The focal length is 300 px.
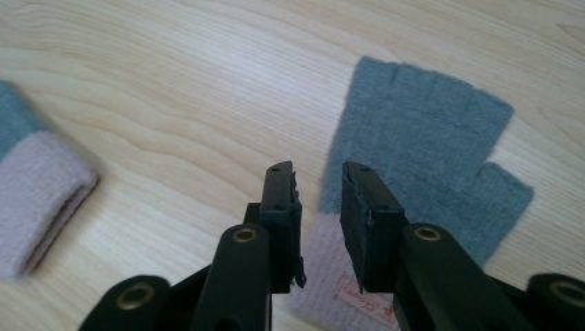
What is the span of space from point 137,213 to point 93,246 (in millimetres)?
34

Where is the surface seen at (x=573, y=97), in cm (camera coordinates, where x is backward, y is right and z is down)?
(-17.1, 16.1, -3.9)

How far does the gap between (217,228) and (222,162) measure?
0.040m

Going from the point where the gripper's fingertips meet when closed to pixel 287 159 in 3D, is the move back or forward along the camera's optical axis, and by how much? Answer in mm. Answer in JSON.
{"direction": "forward", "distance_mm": 68}

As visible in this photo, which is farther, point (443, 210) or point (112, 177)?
point (112, 177)

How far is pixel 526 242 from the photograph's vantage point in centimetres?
15.7

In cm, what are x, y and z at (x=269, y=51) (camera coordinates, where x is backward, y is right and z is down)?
(-19.8, -1.5, -7.5)

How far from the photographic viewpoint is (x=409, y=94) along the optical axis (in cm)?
17.8

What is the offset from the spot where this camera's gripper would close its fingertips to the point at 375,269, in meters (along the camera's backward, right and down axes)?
(0.039, 0.012, 0.019)

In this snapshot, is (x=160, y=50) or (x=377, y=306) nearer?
(x=377, y=306)

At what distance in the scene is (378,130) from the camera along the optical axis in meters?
0.175

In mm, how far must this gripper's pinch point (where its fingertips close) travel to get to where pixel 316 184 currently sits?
63

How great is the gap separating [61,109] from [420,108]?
0.783ft

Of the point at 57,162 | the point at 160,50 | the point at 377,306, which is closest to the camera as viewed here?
the point at 377,306

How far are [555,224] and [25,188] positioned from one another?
298mm

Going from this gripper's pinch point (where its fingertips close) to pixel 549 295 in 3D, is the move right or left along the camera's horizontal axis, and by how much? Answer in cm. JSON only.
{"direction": "right", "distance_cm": 3.7}

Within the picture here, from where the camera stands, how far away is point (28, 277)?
0.604ft

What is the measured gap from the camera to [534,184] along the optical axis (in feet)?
0.536

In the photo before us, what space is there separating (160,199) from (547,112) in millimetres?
234

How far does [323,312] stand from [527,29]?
0.208 m

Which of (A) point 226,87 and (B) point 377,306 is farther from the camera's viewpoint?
(A) point 226,87

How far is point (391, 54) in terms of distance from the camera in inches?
7.41

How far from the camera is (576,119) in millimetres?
169

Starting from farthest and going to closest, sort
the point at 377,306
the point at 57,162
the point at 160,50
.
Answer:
the point at 160,50
the point at 57,162
the point at 377,306

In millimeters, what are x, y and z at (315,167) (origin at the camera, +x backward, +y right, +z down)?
(-177, 14, 1)

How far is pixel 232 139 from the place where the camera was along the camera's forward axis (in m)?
0.188

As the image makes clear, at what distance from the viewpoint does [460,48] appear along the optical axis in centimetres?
18.4
